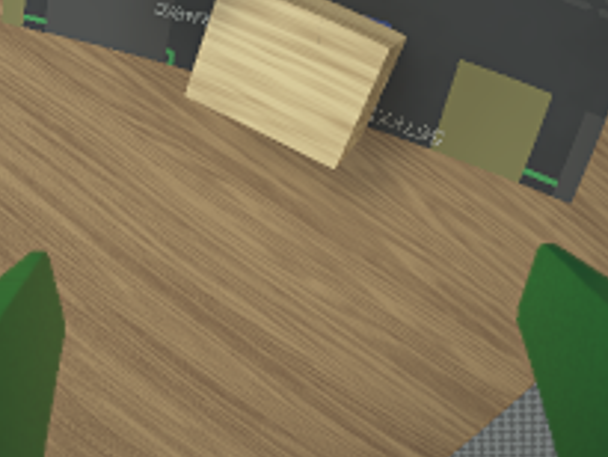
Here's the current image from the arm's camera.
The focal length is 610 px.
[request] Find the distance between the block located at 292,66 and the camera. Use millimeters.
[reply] 218 millimeters
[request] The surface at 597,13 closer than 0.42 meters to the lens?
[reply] yep
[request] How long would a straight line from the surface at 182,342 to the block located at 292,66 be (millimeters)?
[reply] 197 millimeters
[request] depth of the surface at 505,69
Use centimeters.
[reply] 24.1 centimeters
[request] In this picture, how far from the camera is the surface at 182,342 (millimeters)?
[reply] 352 millimeters
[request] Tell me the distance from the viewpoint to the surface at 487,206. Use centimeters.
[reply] 26.7 centimeters
